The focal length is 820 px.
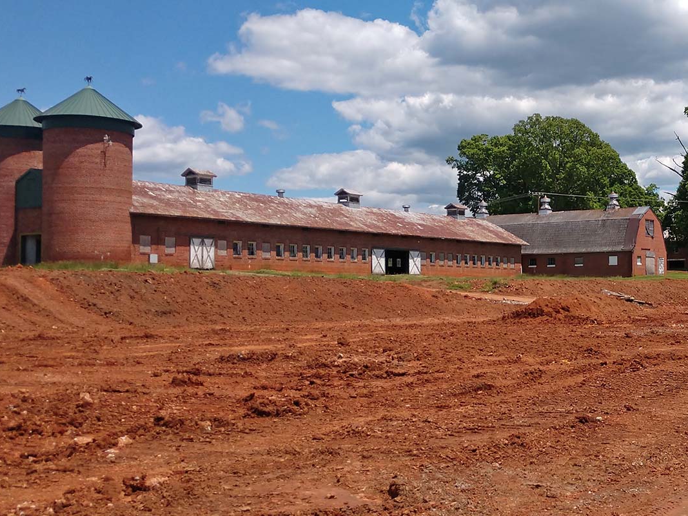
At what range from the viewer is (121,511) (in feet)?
23.4

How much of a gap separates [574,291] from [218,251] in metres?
18.8

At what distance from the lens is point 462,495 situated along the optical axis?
7.61 meters

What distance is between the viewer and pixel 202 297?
28.7 metres

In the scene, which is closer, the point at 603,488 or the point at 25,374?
the point at 603,488

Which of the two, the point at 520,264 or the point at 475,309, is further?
the point at 520,264

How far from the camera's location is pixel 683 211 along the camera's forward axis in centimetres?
7605

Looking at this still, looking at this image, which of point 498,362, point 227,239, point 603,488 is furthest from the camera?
point 227,239

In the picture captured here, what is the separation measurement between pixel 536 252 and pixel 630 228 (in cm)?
846

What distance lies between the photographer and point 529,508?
7321mm

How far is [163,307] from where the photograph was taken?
2722 centimetres

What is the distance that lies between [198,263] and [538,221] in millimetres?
39350

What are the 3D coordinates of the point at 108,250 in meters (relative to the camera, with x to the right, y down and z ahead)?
(-11.21, -0.35, 38.68)

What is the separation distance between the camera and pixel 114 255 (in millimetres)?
38904

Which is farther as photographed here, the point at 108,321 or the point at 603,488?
the point at 108,321

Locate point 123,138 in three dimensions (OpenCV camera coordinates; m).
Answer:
(-10.74, -5.79, 39.66)

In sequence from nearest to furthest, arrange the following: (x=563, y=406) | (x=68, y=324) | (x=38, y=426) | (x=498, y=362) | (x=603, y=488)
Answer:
(x=603, y=488)
(x=38, y=426)
(x=563, y=406)
(x=498, y=362)
(x=68, y=324)

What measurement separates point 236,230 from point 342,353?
28.7 m

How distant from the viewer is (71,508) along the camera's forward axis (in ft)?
23.5

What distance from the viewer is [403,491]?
25.0 ft

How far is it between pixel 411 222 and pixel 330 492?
52953 mm

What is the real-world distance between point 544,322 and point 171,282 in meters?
13.0

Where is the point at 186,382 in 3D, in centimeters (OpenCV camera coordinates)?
(-261, 205, 1346)
